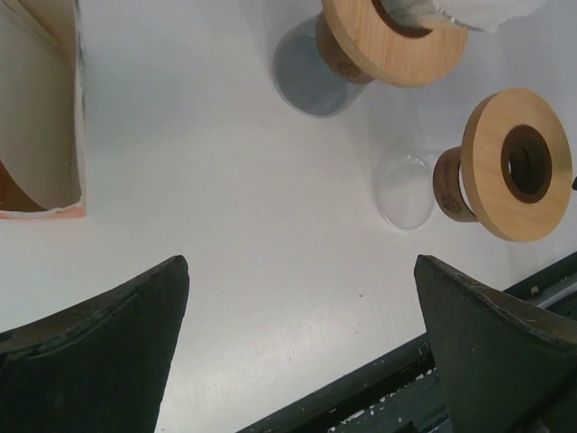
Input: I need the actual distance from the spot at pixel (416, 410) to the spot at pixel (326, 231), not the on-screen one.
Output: 22.4 centimetres
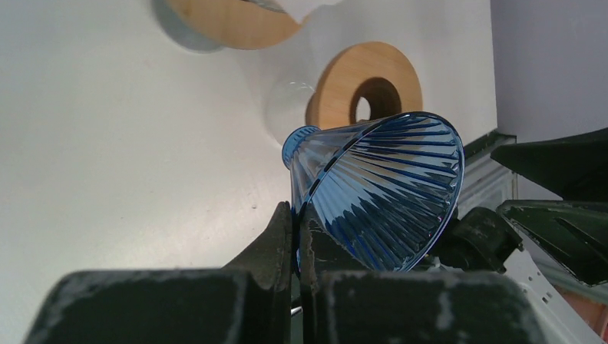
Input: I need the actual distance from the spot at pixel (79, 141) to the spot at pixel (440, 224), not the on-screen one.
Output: 31.1 centimetres
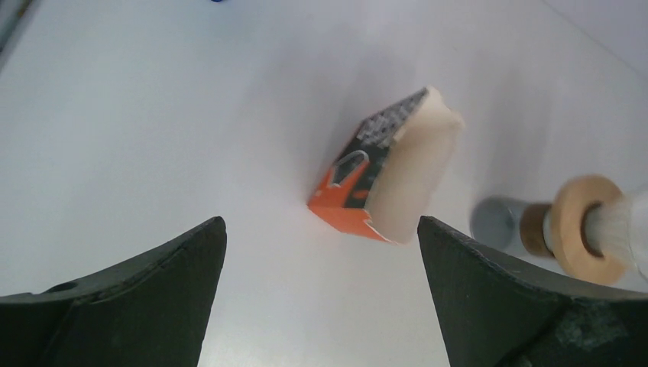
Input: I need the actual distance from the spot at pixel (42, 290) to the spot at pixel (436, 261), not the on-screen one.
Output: 35.6 centimetres
